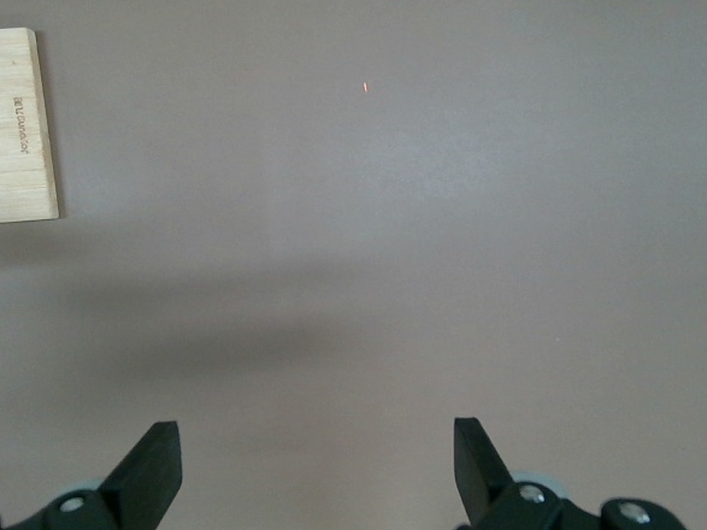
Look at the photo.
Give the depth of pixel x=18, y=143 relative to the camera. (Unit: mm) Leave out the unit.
581
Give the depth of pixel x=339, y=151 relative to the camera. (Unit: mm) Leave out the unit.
591
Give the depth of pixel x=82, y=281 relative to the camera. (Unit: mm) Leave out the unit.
618
